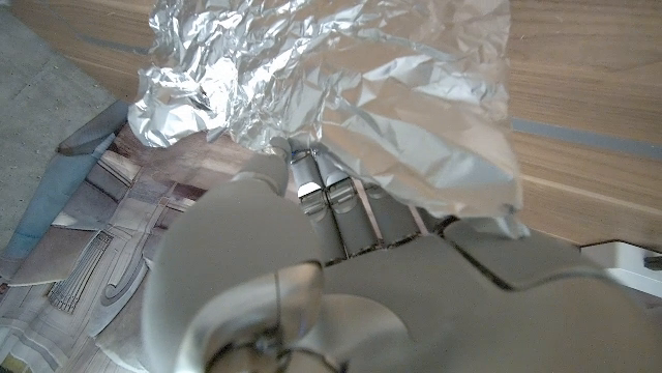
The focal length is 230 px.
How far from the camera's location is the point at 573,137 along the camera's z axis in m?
0.259

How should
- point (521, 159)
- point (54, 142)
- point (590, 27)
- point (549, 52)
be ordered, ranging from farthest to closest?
point (54, 142) → point (521, 159) → point (549, 52) → point (590, 27)

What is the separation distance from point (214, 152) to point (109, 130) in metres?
0.405

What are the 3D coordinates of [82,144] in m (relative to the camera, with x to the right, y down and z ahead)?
(-0.759, -0.137, 0.718)

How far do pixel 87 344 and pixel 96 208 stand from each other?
0.349 metres

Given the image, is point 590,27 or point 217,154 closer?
point 590,27

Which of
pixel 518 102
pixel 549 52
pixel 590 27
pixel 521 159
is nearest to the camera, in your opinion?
pixel 590 27

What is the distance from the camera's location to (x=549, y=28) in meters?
0.185

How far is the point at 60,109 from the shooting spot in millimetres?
679

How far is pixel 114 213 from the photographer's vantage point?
0.686 metres

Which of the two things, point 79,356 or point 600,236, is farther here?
point 79,356

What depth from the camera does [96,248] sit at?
0.639m

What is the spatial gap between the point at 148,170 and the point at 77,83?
314 mm

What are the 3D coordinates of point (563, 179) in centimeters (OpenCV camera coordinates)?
(32.9, -1.6, 32.0)

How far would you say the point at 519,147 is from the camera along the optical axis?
11.85 inches

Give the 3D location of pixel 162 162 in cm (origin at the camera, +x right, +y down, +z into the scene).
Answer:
(-50.5, -8.6, 71.4)

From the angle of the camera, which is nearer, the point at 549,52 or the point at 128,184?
the point at 549,52

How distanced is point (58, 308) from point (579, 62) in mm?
1060

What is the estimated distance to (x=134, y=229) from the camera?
62.8 cm

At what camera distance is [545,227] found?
1.441 feet

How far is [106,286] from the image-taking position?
586 millimetres

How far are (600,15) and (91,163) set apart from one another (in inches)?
42.29

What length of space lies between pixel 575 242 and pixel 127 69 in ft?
3.431
